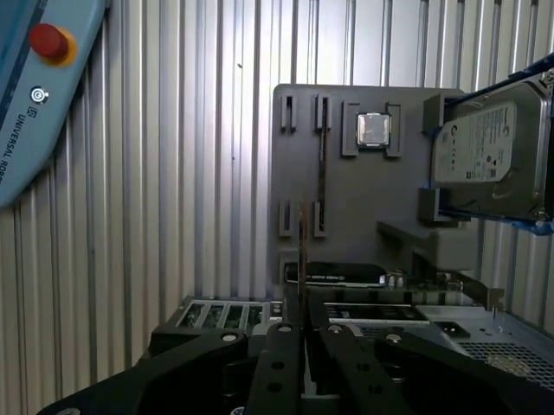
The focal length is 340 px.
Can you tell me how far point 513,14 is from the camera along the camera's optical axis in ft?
1.191

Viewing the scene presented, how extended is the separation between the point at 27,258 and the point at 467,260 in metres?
0.434

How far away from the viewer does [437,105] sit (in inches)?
13.06

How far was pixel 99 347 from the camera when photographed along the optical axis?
38.7cm

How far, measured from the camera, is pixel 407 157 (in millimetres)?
366

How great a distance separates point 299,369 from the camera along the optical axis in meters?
0.092

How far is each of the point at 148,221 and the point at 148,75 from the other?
0.156m

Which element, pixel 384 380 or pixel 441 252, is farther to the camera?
pixel 441 252

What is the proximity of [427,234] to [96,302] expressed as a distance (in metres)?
0.351

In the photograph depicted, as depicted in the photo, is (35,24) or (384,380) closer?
(384,380)

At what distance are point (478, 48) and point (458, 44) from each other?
0.074ft

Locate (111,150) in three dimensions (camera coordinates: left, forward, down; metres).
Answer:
(0.179, 0.366, -0.065)

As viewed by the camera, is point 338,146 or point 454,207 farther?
point 338,146

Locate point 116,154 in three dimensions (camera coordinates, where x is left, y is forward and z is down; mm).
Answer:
(174, 367, -62)

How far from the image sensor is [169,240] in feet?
1.236

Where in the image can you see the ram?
[300,259]

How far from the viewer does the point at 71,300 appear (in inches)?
15.01

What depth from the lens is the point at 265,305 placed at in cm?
36.3
